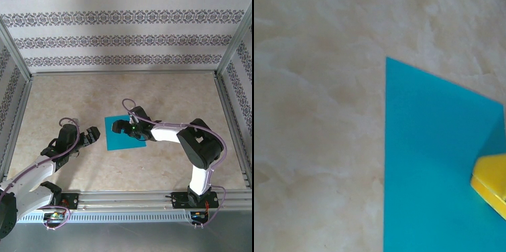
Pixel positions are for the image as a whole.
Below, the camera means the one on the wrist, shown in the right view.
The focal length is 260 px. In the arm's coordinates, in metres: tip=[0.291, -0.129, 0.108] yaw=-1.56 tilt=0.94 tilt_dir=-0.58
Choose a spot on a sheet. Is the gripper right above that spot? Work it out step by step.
Sheet: at (436, 178)
Where the gripper would land: (289, 227)
Error right in the image ≈ 0.135 m
Error up in the image ≈ 0.043 m
Image right, in the arm's axes = (cos(yaw), sin(yaw)) = (cos(-1.56), sin(-1.56)) = (0.011, -1.000)
Image up, in the arm's axes = (-sin(yaw), cos(yaw)) = (1.000, 0.011)
Move = error right · image right + error up · image up = 0.135 · (0.011, -1.000) + 0.043 · (1.000, 0.011) = (0.044, -0.135) m
Target = tip + move = (0.291, -0.129) + (0.044, -0.135) = (0.335, -0.264) m
Length of the move = √(0.044² + (-0.135)²) = 0.142 m
Lined up (within 0.02 m)? 0.142 ≥ 0.02, so no
